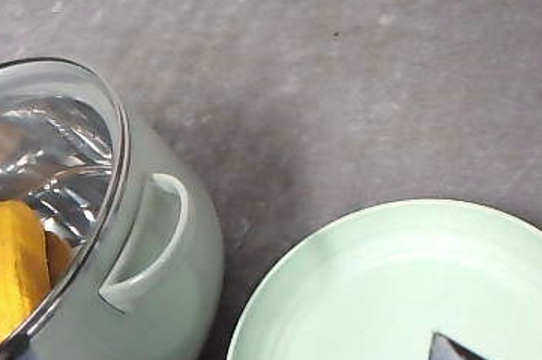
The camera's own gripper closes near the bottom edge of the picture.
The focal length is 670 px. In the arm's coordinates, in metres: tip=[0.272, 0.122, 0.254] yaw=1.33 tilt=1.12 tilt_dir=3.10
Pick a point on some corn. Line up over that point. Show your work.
Corn: pixel (12, 248)
Spot straight below the gripper: below the picture
Error right in the picture ≈ -0.213 m
Error up in the picture ≈ 0.199 m
Picture right, in the arm's axes = (cos(yaw), sin(yaw)) = (cos(1.33), sin(1.33)) = (0.238, 0.971)
Picture up, in the arm's axes = (-sin(yaw), cos(yaw)) = (-0.971, 0.238)
Move = error right × picture right + error up × picture up = -0.213 × (0.238, 0.971) + 0.199 × (-0.971, 0.238) = (-0.244, -0.159) m
Goal = tip + move = (0.272, 0.122) + (-0.244, -0.159) = (0.028, -0.037) m
Distance to move = √((-0.244)² + (-0.159)²) = 0.291 m
Lined up before the move (within 0.02 m)? 0.291 ≥ 0.02, so no
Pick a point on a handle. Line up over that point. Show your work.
Handle: pixel (122, 293)
Spot straight below the gripper: below the picture
Error right in the picture ≈ -0.109 m
Error up in the picture ≈ 0.120 m
Picture right, in the arm's axes = (cos(yaw), sin(yaw)) = (cos(1.33), sin(1.33)) = (0.238, 0.971)
Picture up, in the arm's axes = (-sin(yaw), cos(yaw)) = (-0.971, 0.238)
Move = error right × picture right + error up × picture up = -0.109 × (0.238, 0.971) + 0.120 × (-0.971, 0.238) = (-0.142, -0.077) m
Goal = tip + move = (0.272, 0.122) + (-0.142, -0.077) = (0.130, 0.045) m
Distance to move = √((-0.142)² + (-0.077)²) = 0.162 m
Lined up before the move (within 0.02 m)? 0.162 ≥ 0.02, so no
